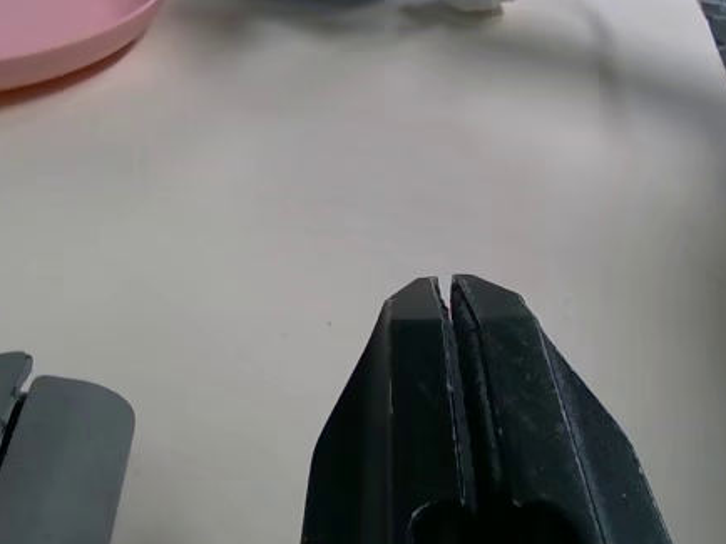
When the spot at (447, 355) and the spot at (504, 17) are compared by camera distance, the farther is the spot at (504, 17).
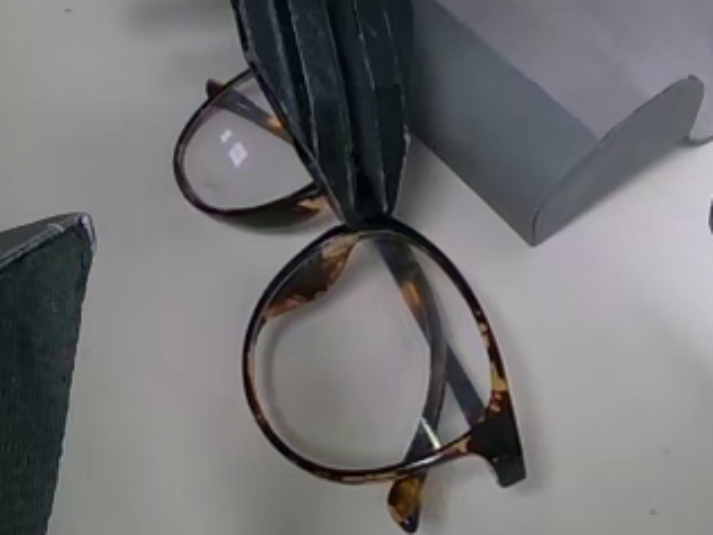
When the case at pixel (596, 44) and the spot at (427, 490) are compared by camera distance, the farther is the case at pixel (596, 44).
